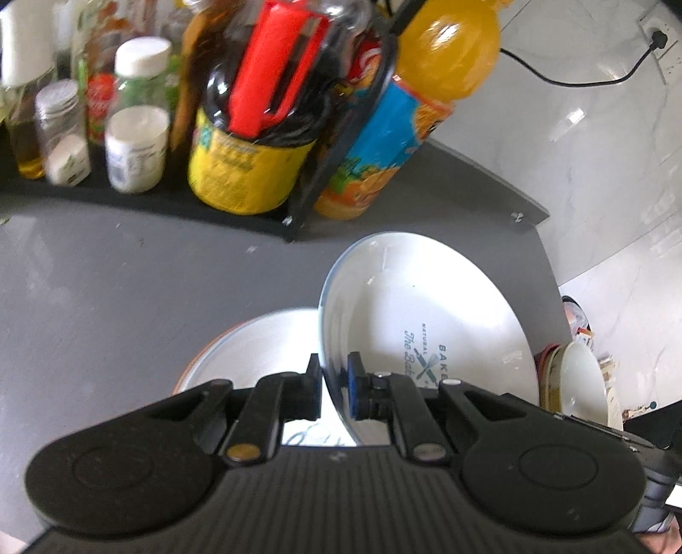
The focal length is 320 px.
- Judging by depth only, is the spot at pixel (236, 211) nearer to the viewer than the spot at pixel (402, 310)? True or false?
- false
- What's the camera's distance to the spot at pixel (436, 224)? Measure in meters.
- 0.43 m
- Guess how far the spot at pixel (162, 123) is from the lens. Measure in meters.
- 0.21 m
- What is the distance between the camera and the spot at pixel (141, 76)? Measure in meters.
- 0.16 m
